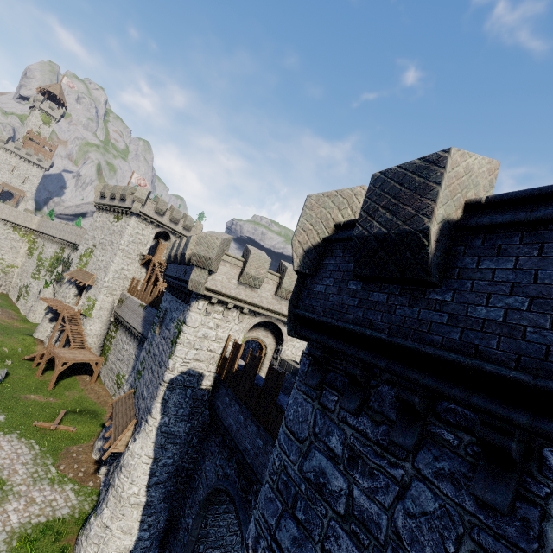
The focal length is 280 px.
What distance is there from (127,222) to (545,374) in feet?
131

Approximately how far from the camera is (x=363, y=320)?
14.7 ft

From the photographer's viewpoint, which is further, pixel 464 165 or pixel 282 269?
pixel 282 269

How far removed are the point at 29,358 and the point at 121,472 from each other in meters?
26.4

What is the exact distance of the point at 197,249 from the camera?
1459cm

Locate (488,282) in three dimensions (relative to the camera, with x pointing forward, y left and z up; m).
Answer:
(3.19, -2.44, -0.07)

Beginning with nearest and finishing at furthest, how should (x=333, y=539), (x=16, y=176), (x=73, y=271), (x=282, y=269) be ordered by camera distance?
1. (x=333, y=539)
2. (x=282, y=269)
3. (x=73, y=271)
4. (x=16, y=176)

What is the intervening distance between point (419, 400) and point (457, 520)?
1228mm

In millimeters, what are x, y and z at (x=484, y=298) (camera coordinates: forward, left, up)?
(3168, -2381, -252)

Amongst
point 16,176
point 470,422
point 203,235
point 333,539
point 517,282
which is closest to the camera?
point 517,282

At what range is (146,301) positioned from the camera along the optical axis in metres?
31.2

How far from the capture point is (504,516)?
2.67 meters

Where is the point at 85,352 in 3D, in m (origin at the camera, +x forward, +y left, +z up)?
(30.62, 21.10, -8.47)

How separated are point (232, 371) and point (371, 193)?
38.5 ft

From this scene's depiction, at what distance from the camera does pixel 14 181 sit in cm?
7600

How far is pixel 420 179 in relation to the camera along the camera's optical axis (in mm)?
3852

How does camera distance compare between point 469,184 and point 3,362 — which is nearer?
point 469,184

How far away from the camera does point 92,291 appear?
3469cm

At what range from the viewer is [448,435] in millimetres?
3408

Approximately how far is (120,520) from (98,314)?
84.7 ft

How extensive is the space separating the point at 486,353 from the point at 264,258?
43.5 ft

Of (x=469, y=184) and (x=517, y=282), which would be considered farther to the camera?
(x=469, y=184)

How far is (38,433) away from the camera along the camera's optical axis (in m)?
20.8
